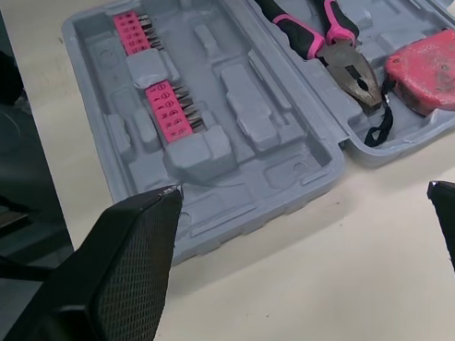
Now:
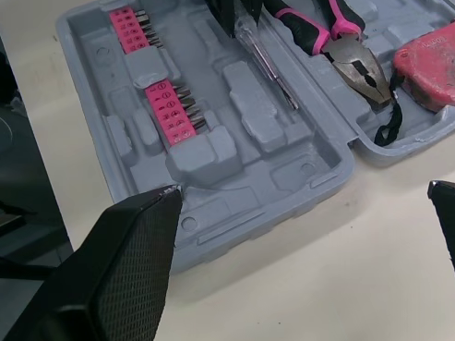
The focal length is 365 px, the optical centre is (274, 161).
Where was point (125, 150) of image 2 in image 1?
[124, 147]
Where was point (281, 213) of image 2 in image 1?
[272, 208]
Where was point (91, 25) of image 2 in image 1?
[96, 28]
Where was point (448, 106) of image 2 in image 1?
[437, 110]
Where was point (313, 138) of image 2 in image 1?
[306, 138]
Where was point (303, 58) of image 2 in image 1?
[298, 62]
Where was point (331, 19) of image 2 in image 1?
[326, 26]
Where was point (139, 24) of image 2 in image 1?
[142, 28]
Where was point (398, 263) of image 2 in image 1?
[385, 260]
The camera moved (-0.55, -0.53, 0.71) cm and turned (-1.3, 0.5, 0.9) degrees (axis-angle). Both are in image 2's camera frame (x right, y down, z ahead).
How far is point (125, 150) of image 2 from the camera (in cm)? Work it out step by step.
Same point in image 1: (124, 147)
Lens distortion: small
Without the rotation = (124, 147) rotated by (1.3, -0.5, -0.9) degrees = (120, 141)
Disparity in y = 141 - 150 = -9 px, too small to triangulate
Estimated depth: about 19.8 cm
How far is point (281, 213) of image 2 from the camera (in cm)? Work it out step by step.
Same point in image 1: (272, 208)
Lens distortion: small
Without the rotation = (272, 208) rotated by (1.3, -0.5, -0.9) degrees = (269, 200)
Disparity in y = 200 - 213 = -13 px
Pixels from centre = 200 - 161 = 39 px
Depth = (focal length * move down - pixels from centre * move ahead) / disparity = (365 * (-0.53) - 39 * 0.71) / (-13) = (-193.45 - 27.69) / (-13) = -221.14 / (-13) = 17.0 cm
